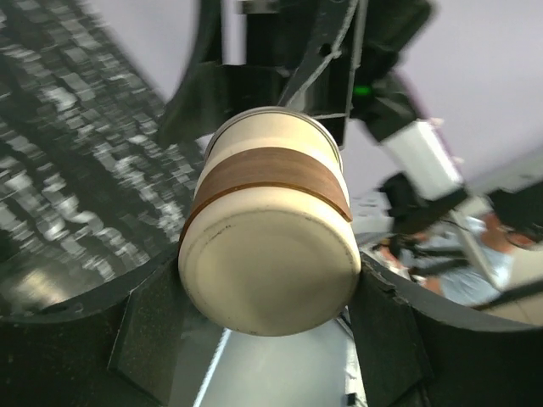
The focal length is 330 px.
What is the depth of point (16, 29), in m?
0.53
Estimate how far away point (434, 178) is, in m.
0.46
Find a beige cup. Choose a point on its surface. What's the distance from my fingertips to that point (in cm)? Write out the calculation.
Where the fingertips would meet: at (268, 249), depth ≈ 14.9 cm
Beige cup: at (270, 258), depth ≈ 10.7 cm
Ahead = object depth - fingertip depth = 10.7 - 14.9 = -4.2 cm
Right of the fingertips ≈ 0.1 cm
Down from the fingertips ≈ -0.3 cm
Straight-line distance = √(ahead² + right² + down²) = √((-4.2)² + 0.1² + (-0.3)²) = 4.2 cm
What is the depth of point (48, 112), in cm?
50.2
